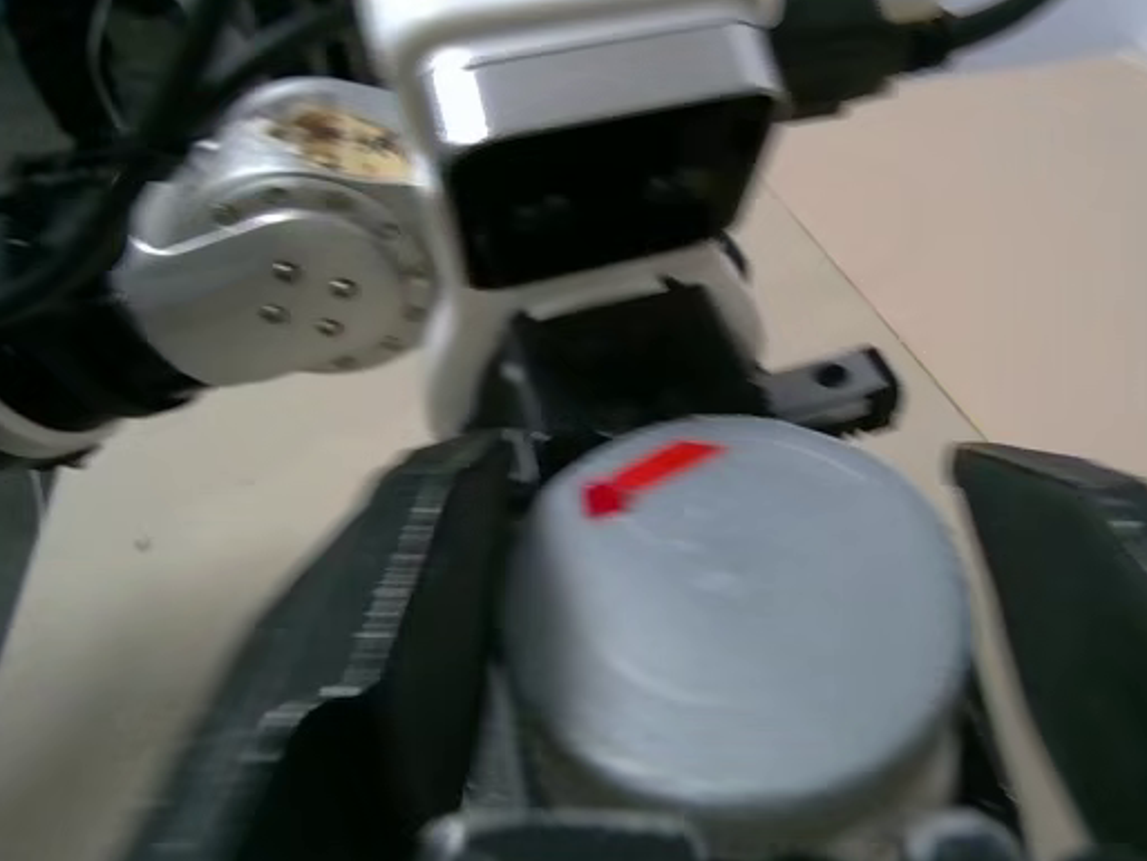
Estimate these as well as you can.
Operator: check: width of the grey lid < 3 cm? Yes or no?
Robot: no
